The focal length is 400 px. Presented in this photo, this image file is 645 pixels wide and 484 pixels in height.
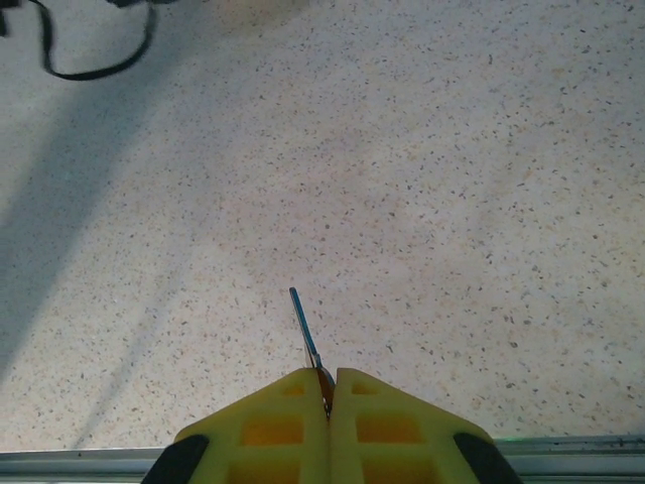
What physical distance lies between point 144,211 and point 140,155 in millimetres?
63

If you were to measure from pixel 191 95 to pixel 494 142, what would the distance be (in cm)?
28.9

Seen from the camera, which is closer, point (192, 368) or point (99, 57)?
point (192, 368)

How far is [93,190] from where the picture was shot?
1.372 feet

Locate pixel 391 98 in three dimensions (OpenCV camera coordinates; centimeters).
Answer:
(5.3, -11.5, 30.6)

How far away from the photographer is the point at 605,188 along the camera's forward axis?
0.778 ft

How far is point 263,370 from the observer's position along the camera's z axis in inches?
11.67

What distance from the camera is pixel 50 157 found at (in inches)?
18.13

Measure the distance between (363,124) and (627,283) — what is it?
0.204 meters

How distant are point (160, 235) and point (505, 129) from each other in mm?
301

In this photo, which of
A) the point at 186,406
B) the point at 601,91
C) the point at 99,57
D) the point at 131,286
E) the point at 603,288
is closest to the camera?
the point at 603,288

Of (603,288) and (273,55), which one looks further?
(273,55)

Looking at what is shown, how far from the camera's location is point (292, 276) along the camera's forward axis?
0.305 metres

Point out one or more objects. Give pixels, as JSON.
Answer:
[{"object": "thin dark key", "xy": [305, 328]}, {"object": "black cable", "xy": [94, 75]}]

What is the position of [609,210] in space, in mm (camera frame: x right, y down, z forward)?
(171, -21, 234)

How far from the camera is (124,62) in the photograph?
447mm

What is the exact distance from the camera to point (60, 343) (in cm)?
38.5

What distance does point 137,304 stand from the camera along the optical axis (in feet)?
1.177
